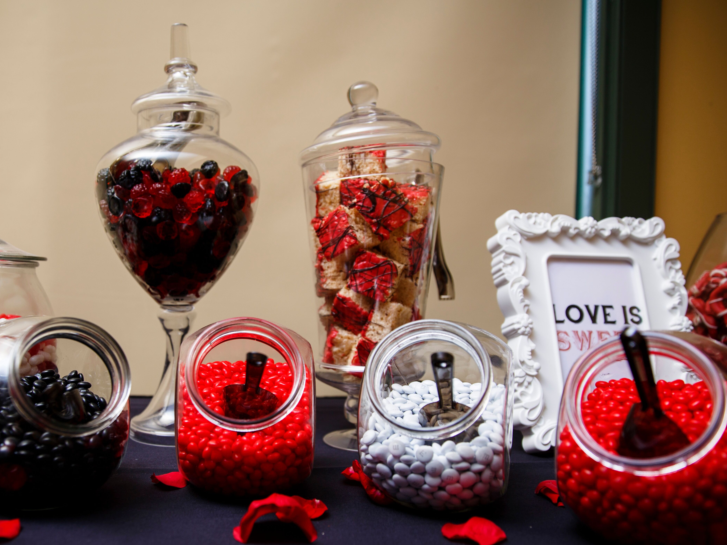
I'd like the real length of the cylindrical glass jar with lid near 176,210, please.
about 42.6 cm
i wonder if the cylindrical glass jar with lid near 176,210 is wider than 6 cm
yes
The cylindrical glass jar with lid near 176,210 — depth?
about 64.8 cm
